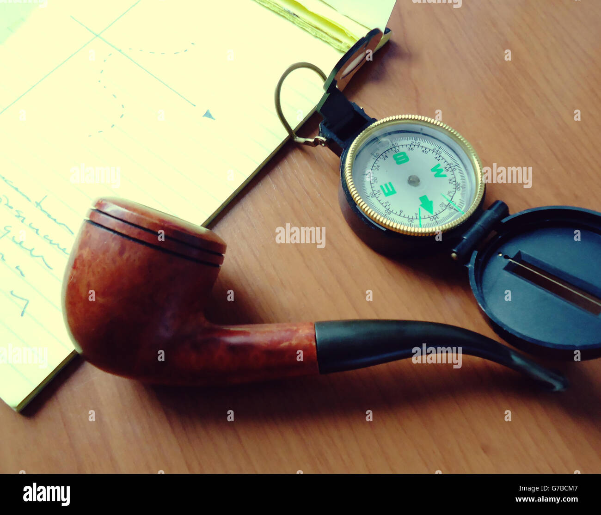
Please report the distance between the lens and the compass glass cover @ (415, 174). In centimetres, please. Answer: 21.8 cm
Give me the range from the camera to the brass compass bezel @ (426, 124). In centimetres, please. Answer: 22.0 cm
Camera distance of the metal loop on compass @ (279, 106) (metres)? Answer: 0.224 m
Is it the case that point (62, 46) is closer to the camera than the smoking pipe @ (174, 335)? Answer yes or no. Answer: no
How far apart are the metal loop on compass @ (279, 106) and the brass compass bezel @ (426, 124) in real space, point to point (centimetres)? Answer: 4.7 cm
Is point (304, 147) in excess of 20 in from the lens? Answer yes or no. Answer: no
